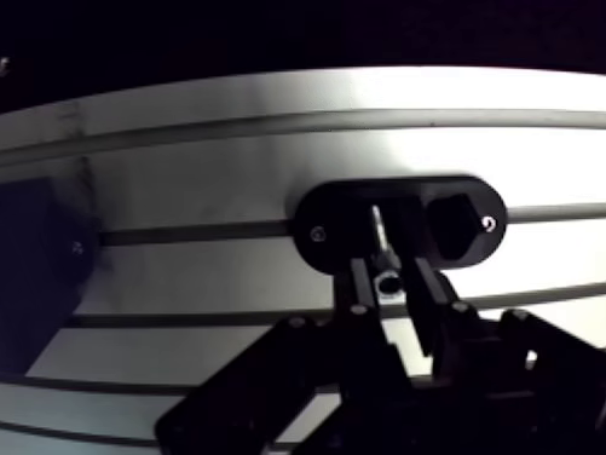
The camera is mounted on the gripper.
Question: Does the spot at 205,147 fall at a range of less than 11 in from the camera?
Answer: yes

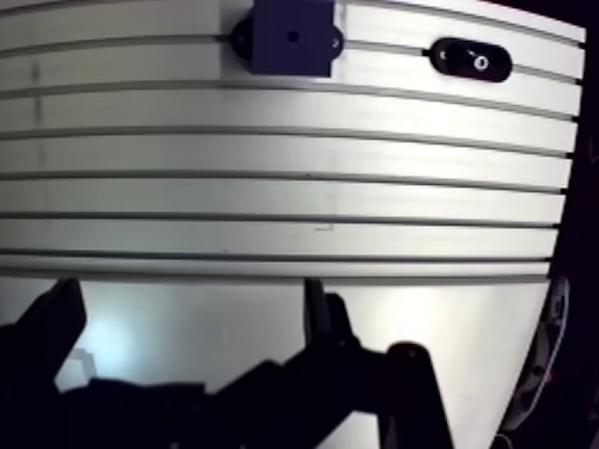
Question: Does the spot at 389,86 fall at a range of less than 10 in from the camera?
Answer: no

